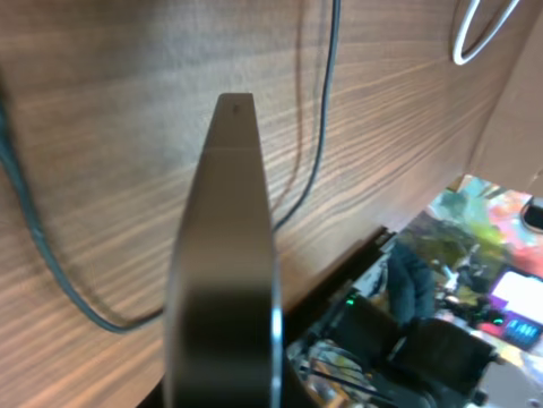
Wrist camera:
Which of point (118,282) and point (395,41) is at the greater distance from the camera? point (395,41)
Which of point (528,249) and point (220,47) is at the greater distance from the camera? point (528,249)
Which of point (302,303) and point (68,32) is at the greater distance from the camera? point (302,303)
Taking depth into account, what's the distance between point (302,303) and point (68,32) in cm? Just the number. 34.4
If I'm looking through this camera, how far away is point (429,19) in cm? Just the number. 32.0
